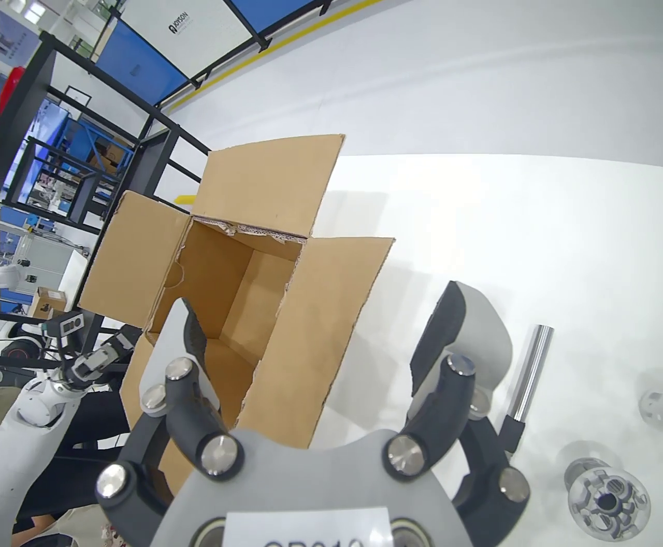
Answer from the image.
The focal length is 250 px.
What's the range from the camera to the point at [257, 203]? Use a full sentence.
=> The point at [257, 203] has a depth from the camera of 0.329 m.
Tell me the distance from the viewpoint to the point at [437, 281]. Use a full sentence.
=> Along the camera's viewing axis, the point at [437, 281] is 0.332 m out.
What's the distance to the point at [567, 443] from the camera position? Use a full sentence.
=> The camera depth at the point at [567, 443] is 0.221 m.
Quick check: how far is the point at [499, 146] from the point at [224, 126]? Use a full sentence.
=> Taking depth into account, the point at [499, 146] and the point at [224, 126] are 2.408 m apart.
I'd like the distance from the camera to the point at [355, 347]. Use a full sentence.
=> Seen from the camera, the point at [355, 347] lies at a depth of 0.378 m.
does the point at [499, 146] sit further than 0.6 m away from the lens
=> yes
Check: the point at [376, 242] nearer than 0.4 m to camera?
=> yes
